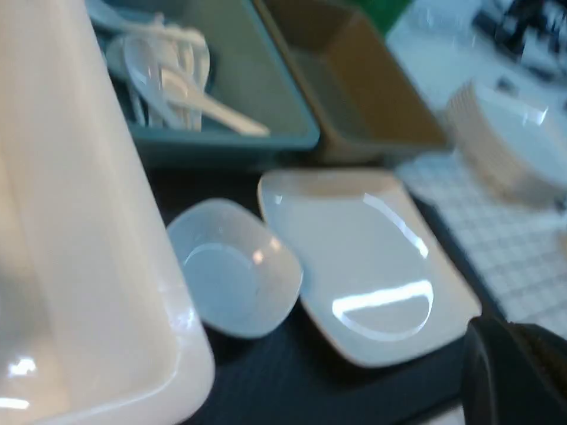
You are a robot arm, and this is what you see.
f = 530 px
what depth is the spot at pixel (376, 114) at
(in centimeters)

That's 77.6 cm.

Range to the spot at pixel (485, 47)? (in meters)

The spot at pixel (485, 47) sits about 1.234 m away.

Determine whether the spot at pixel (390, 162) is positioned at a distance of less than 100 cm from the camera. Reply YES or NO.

YES

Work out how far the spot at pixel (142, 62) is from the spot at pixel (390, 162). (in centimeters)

approx 32.0 cm

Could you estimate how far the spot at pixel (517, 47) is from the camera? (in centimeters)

Roughly 129.8 cm.

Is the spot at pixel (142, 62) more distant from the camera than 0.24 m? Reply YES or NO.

YES

